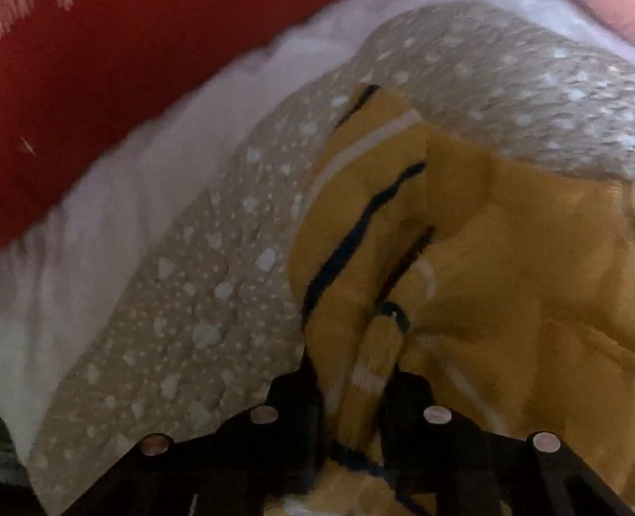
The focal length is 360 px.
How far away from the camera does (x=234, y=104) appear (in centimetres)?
26.1

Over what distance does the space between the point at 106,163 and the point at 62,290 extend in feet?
0.38

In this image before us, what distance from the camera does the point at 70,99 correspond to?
20.2cm

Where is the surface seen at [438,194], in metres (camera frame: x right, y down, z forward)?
(0.061, -0.032, 0.172)

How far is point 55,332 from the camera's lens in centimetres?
22.2

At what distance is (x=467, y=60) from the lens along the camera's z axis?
22.7 cm

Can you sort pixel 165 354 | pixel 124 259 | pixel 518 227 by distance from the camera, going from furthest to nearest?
pixel 124 259 > pixel 165 354 > pixel 518 227

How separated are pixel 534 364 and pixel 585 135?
16.9 cm

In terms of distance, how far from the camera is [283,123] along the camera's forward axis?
9.30 inches

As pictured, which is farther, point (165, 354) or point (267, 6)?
point (267, 6)

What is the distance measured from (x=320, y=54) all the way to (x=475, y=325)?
247 millimetres

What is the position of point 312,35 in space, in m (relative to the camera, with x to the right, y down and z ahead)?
(-0.008, -0.201, 0.282)

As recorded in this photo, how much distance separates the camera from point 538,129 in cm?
19.6

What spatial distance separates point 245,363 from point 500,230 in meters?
0.14

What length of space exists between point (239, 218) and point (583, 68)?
0.30 metres

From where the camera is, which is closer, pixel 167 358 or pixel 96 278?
pixel 167 358

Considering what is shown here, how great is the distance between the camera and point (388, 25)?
26.5cm

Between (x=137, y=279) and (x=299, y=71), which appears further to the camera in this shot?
(x=299, y=71)

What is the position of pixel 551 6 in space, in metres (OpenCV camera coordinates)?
(0.241, -0.266, 0.247)

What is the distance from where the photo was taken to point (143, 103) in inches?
9.82

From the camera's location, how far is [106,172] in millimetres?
267

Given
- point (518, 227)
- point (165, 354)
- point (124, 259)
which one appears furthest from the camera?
point (124, 259)

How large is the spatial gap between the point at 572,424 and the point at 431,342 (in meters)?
0.07
